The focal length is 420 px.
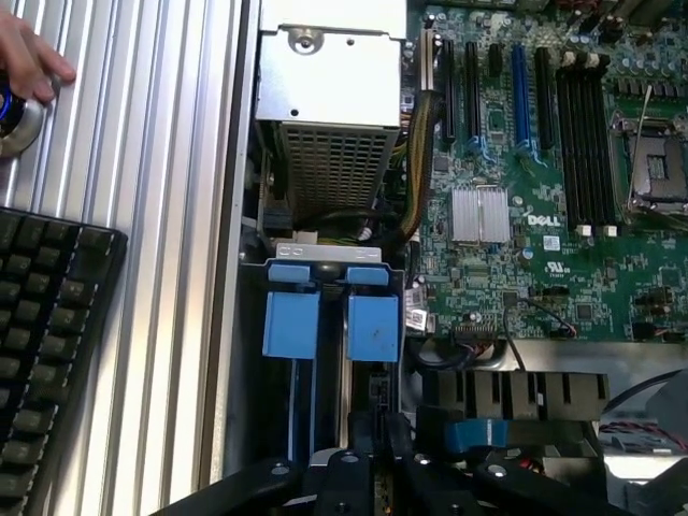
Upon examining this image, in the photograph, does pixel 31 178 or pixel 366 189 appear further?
pixel 31 178

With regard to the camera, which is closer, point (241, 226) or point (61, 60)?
point (241, 226)

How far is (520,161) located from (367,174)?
16.9cm

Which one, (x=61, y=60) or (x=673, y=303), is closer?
(x=673, y=303)

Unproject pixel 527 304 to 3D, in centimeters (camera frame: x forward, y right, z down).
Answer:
(31.4, 13.7, 3.1)

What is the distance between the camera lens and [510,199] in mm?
330

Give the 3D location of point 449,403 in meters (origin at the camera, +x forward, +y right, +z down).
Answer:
(0.228, 0.057, 0.076)

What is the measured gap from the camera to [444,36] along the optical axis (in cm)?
35.5

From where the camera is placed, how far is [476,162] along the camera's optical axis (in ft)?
1.098

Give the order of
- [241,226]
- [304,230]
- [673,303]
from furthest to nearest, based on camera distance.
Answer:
1. [673,303]
2. [304,230]
3. [241,226]

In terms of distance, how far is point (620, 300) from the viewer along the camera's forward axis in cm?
32.0

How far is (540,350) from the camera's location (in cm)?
32.0

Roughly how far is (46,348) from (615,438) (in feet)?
1.178

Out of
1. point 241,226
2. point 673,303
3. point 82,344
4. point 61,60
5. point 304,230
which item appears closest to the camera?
point 241,226

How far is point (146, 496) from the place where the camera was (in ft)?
0.981

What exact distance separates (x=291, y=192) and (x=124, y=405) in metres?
0.210

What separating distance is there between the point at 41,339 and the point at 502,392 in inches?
11.78

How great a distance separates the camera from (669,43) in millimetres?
368

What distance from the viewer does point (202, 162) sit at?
350mm

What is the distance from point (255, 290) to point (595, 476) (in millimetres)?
200

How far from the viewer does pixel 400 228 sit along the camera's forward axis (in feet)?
0.814

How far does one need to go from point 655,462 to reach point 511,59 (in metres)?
0.309

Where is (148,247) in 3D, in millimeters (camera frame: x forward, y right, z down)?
(333, -154, -12)
